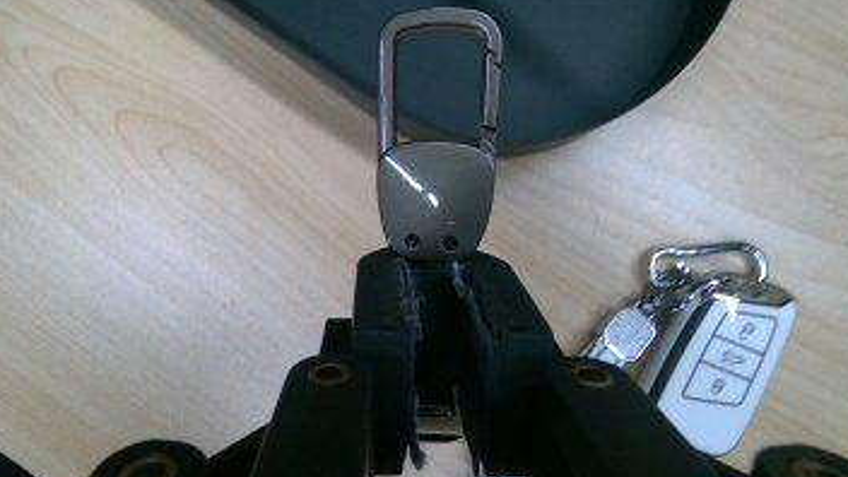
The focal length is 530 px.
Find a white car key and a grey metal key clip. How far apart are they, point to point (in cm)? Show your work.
White car key: at (709, 372), depth ≈ 18.2 cm
Grey metal key clip: at (434, 174), depth ≈ 9.5 cm
Difference across the image ≈ 11.7 cm
Depth difference = 18.2 - 9.5 = 8.7 cm
Distance = √(difference across the image² + depth difference²) = √(11.7² + 8.7²) = 14.6 cm
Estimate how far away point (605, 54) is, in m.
0.19
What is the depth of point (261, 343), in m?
0.20
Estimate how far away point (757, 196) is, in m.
0.20
